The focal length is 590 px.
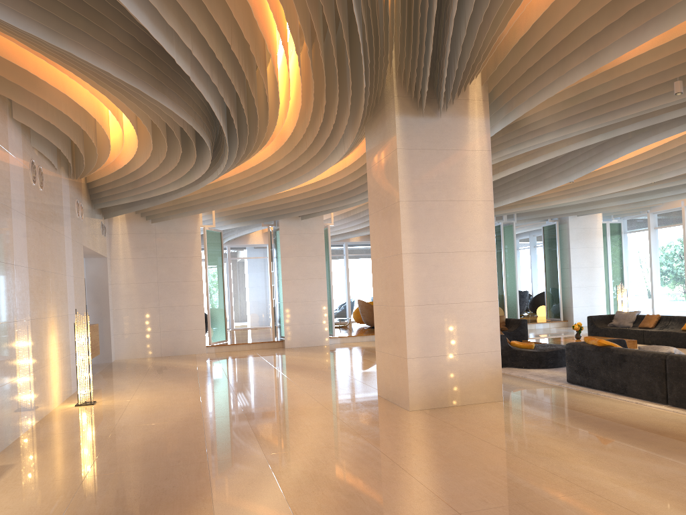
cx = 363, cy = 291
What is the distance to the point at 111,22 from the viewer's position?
16.7 ft

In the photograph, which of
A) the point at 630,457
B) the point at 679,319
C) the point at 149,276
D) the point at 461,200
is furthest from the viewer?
the point at 149,276

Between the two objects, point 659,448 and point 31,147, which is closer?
point 659,448

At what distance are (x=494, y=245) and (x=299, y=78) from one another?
330 cm

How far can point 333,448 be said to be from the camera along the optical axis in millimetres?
5550

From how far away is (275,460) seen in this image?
5239 millimetres

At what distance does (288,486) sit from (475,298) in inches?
146

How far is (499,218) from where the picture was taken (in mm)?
19556

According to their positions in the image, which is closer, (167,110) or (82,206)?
(167,110)

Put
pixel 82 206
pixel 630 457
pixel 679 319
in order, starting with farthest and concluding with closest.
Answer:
pixel 679 319 → pixel 82 206 → pixel 630 457

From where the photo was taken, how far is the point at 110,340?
1474cm

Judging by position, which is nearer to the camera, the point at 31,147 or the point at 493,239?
the point at 493,239

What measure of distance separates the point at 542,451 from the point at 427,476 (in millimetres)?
1170

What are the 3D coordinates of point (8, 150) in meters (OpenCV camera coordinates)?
(-4.07, -1.62, 6.81)

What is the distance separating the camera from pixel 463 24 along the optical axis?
5.08 metres

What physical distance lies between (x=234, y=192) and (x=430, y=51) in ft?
27.0

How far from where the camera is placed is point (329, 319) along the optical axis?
56.6 ft

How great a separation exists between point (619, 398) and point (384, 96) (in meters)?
4.68

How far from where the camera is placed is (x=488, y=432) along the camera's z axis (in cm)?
585

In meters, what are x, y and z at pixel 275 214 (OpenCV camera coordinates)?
(-2.36, -2.07, 15.85)

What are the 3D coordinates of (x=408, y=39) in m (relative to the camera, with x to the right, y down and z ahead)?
(0.47, -2.60, 6.13)

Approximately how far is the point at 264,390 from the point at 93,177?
6052 millimetres

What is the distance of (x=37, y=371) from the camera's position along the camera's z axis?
7634mm
